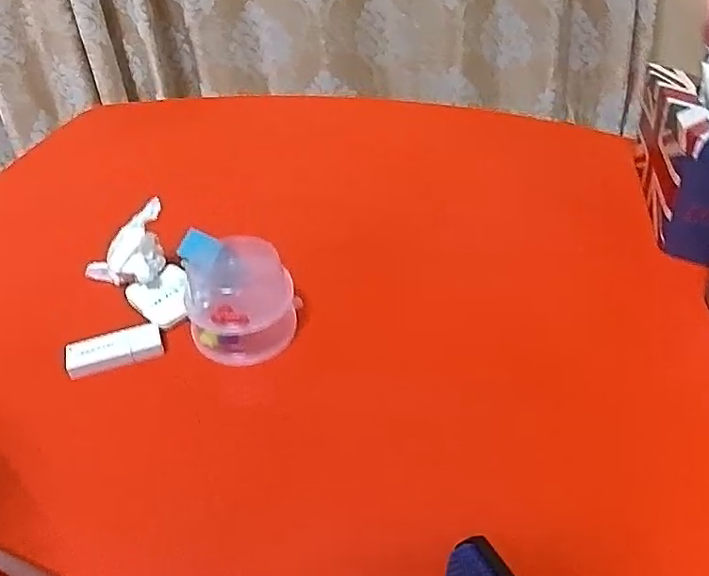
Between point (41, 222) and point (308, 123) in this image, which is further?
point (308, 123)

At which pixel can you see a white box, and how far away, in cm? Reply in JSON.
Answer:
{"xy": [110, 351], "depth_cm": 30.3}

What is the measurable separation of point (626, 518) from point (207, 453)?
20.1cm

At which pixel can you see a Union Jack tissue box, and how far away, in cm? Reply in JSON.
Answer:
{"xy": [673, 170], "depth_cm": 36.3}

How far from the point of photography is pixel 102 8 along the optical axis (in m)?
1.068

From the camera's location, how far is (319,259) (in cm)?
37.8

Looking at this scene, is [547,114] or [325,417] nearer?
[325,417]

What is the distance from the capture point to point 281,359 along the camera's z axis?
30.8 centimetres

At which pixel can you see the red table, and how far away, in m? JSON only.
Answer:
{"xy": [487, 386], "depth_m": 0.292}

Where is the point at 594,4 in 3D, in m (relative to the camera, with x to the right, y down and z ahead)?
(0.593, -0.665, 1.158)

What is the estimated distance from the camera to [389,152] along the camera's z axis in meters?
0.497

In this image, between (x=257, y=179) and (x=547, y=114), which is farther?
(x=547, y=114)

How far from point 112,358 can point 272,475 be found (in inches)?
4.73

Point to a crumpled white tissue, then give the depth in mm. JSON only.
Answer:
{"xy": [135, 243], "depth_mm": 335}

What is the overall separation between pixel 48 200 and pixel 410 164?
320mm

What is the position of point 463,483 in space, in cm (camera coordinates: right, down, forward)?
(5.2, 8.4, 24.7)

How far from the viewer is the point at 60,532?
220 mm

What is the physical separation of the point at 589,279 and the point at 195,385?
25.7cm

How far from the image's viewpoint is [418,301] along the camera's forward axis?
0.343 meters

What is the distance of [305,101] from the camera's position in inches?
23.59

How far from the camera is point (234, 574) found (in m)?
0.211
